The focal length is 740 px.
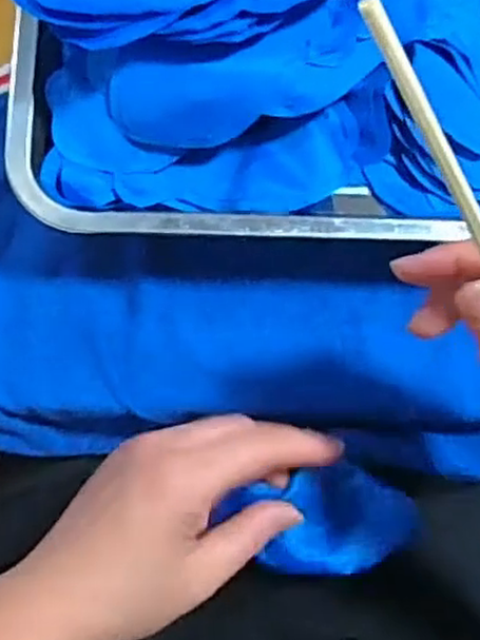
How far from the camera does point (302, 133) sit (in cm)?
36.0

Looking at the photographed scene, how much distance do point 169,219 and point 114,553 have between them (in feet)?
0.467

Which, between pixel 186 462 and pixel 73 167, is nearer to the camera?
pixel 186 462

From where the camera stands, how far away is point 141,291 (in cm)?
36.7

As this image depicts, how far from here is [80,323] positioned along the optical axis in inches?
14.47

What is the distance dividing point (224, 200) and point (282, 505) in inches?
5.61

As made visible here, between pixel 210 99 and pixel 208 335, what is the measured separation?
0.376ft

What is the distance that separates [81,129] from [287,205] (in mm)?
105

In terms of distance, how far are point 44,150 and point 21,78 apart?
0.036m

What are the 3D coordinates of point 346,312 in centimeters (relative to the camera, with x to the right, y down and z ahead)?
(5.2, -0.4, 37.2)

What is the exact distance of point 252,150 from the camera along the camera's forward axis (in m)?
0.362

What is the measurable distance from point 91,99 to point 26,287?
99 mm

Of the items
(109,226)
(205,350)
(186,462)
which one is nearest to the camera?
(186,462)

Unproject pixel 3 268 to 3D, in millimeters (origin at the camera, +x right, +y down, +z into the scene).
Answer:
(-121, -27, 372)

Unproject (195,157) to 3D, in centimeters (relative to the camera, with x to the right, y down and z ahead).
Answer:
(-2.2, -8.0, 35.9)

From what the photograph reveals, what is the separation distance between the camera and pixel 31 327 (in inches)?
14.49

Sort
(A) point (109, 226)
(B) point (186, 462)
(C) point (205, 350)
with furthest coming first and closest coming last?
(C) point (205, 350), (A) point (109, 226), (B) point (186, 462)

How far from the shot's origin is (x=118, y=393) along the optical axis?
36.2 cm

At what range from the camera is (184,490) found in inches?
11.37

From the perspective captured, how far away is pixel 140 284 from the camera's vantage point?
36.7 cm

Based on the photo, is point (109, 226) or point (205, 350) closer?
point (109, 226)

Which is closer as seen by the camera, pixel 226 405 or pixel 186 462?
pixel 186 462

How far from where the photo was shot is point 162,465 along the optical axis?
291mm
